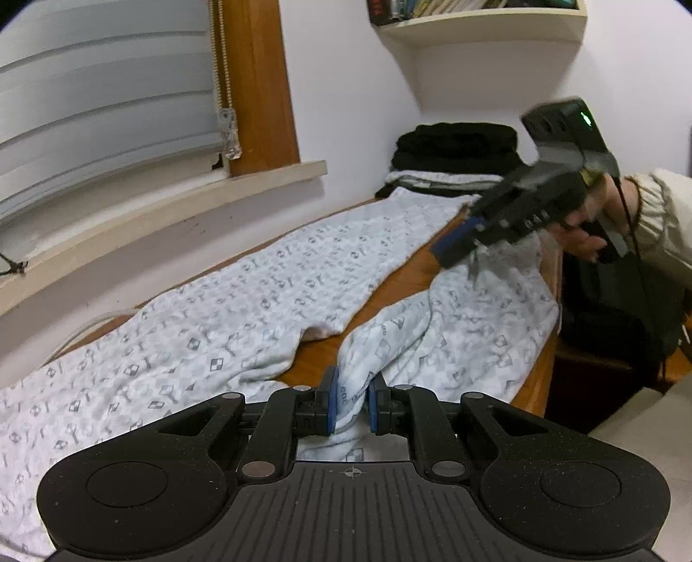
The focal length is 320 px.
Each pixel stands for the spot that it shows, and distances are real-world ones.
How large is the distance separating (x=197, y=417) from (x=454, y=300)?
214mm

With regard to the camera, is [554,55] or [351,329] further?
[554,55]

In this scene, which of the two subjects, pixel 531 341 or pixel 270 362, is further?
pixel 270 362

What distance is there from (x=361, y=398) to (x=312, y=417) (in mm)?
45

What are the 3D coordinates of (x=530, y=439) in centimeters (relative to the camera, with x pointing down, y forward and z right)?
(3.5, 6.4, 4.3)

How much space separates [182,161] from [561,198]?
0.52 meters

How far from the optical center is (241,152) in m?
0.48

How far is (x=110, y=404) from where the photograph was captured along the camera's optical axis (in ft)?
0.56

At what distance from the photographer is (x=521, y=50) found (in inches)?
24.51

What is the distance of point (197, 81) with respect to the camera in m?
0.40

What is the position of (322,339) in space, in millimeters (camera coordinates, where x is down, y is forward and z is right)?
(33, 247, -23)

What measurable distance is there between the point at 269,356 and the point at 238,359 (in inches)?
0.89

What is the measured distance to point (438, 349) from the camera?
0.20 metres

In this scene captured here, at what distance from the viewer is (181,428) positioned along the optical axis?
0.07m

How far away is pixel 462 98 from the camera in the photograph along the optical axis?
80.5cm

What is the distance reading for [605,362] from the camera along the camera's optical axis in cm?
52.3

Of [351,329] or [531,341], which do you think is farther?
[351,329]

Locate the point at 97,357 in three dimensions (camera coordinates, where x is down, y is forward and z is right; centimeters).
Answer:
(5.8, 22.8, -24.0)

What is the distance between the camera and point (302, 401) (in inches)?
3.96

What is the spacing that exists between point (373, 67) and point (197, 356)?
762mm

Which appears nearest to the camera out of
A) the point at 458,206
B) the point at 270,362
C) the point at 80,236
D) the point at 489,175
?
the point at 270,362

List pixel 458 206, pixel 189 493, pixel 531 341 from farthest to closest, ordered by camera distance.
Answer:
pixel 458 206
pixel 531 341
pixel 189 493

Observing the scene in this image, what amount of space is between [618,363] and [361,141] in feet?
2.47
